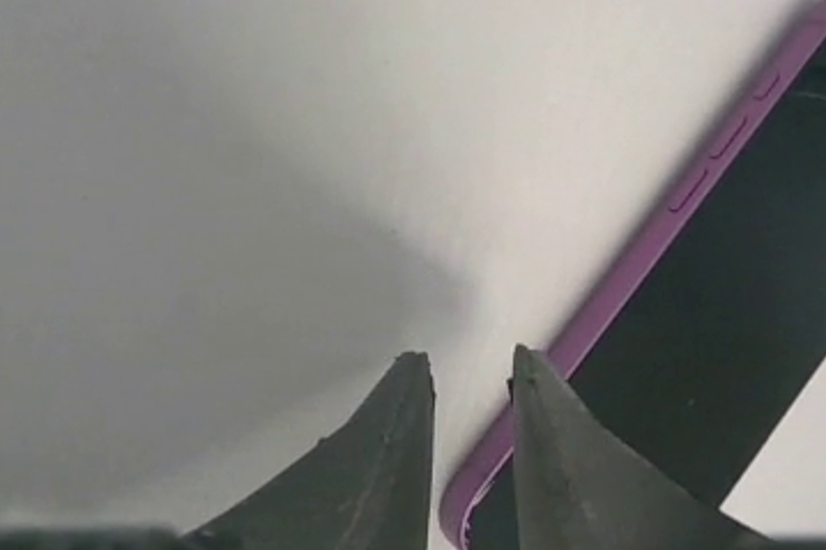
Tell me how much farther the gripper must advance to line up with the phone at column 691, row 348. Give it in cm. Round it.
3 centimeters
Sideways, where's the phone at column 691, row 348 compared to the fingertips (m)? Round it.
Right by 0.05 meters
